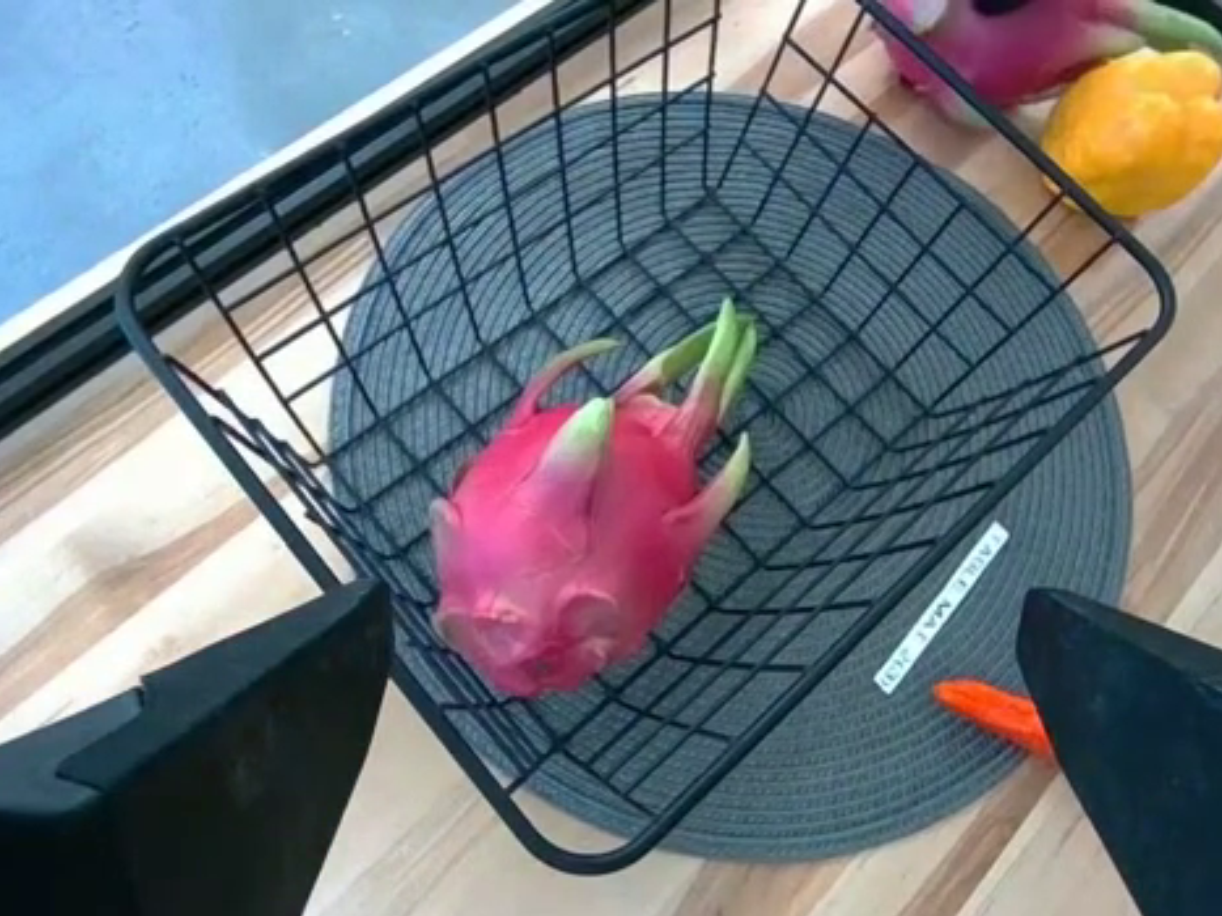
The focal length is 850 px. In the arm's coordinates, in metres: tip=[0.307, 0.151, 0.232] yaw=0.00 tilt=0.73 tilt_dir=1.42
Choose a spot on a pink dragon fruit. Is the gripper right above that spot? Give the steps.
Pink dragon fruit: pixel (574, 524)
Spot straight below the gripper: (595, 749)
Offset right in the picture ≈ -0.014 m
Offset up in the picture ≈ 0.063 m
Picture right, in the arm's axes = (cos(yaw), sin(yaw)) = (cos(0.00), sin(0.00)) = (1.000, 0.000)
Picture up, in the arm's axes = (-sin(yaw), cos(yaw)) = (0.000, 1.000)
Move = offset right × picture right + offset up × picture up = -0.014 × (1.000, 0.000) + 0.063 × (0.000, 1.000) = (-0.014, 0.063) m
Target = tip + move = (0.307, 0.151) + (-0.014, 0.063) = (0.293, 0.214) m
Distance to move = √((-0.014)² + 0.063²) = 0.065 m
Lined up (within 0.02 m)? 0.065 ≥ 0.02, so no
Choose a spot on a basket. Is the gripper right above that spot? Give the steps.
Basket: pixel (603, 181)
Spot straight below the gripper: (595, 749)
Offset right in the picture ≈ -0.001 m
Offset up in the picture ≈ 0.271 m
Picture right, in the arm's axes = (cos(yaw), sin(yaw)) = (cos(0.00), sin(0.00)) = (1.000, 0.000)
Picture up, in the arm's axes = (-sin(yaw), cos(yaw)) = (0.000, 1.000)
Move = offset right × picture right + offset up × picture up = -0.001 × (1.000, 0.000) + 0.271 × (0.000, 1.000) = (-0.001, 0.271) m
Target = tip + move = (0.307, 0.151) + (-0.001, 0.271) = (0.306, 0.422) m
Distance to move = √((-0.001)² + 0.271²) = 0.271 m
Lined up (within 0.02 m)? 0.271 ≥ 0.02, so no
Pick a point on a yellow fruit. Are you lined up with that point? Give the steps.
Yellow fruit: pixel (1139, 121)
Spot straight below the gripper: (595, 749)
Offset right in the picture ≈ 0.256 m
Offset up in the picture ≈ 0.287 m
Picture right, in the arm's axes = (cos(yaw), sin(yaw)) = (cos(0.00), sin(0.00)) = (1.000, 0.000)
Picture up, in the arm's axes = (-sin(yaw), cos(yaw)) = (0.000, 1.000)
Move = offset right × picture right + offset up × picture up = 0.256 × (1.000, 0.000) + 0.287 × (0.000, 1.000) = (0.256, 0.287) m
Target = tip + move = (0.307, 0.151) + (0.256, 0.287) = (0.563, 0.438) m
Distance to move = √(0.256² + 0.287²) = 0.385 m
Lined up (within 0.02 m)? 0.385 ≥ 0.02, so no
